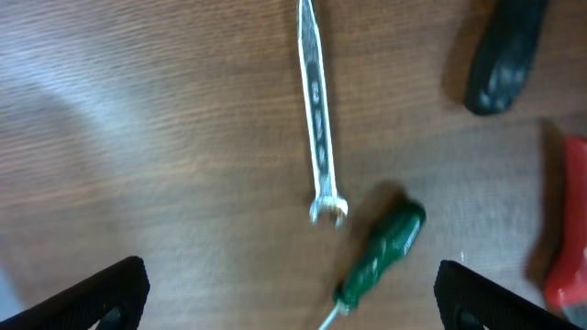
Q: A person stands in front of the camera, facing it. Which of their hands, right or left, is farther from the screwdriver at (x=394, y=235)?
A: Right
Q: Suppose two grippers wait at opposite side edges of the image. Which one, left or right, has the longer reach to the screwdriver at (x=394, y=235)?
A: Left
